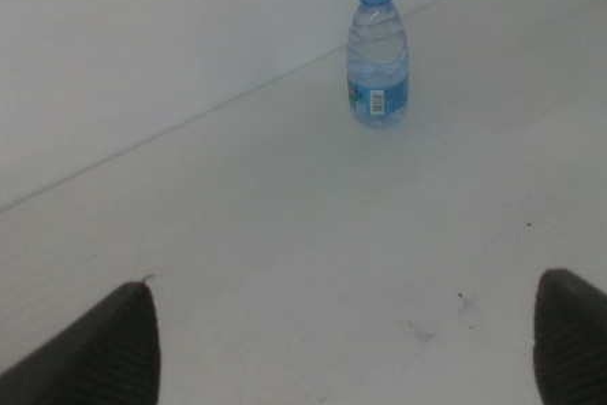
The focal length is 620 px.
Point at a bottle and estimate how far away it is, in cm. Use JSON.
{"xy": [376, 33], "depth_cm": 60.1}
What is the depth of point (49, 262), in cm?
60.2
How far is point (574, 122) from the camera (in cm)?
65.6
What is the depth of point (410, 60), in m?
0.762
